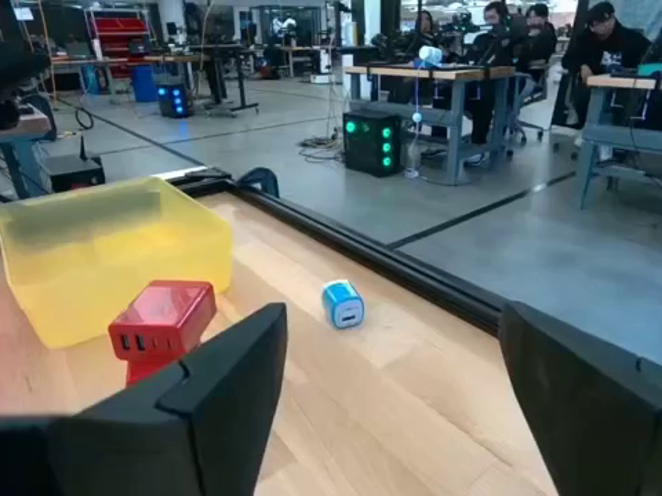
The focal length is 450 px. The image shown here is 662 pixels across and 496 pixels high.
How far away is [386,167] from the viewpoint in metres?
3.495

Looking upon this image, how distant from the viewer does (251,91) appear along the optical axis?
591.1cm

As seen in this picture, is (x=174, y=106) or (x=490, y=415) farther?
(x=174, y=106)

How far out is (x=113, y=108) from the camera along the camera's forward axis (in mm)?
5438

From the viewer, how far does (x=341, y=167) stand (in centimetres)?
377.3

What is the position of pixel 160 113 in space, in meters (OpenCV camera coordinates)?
(-2.035, -1.614, 5.474)

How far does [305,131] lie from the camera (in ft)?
16.083

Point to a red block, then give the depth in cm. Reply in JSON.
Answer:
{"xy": [163, 320], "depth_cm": 27.5}

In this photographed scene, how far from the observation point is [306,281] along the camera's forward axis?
1.555 ft

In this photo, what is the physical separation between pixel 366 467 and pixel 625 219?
2892 millimetres

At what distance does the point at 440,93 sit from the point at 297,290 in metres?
3.186

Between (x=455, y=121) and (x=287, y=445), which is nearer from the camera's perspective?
(x=287, y=445)

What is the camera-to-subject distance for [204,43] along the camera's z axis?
4844mm

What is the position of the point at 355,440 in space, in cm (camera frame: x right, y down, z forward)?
(1.6, 12.3, 28.5)

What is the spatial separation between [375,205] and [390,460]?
272.1 cm

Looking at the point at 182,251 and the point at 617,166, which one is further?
the point at 617,166

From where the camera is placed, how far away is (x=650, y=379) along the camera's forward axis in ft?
0.208

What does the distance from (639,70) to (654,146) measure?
0.425 metres
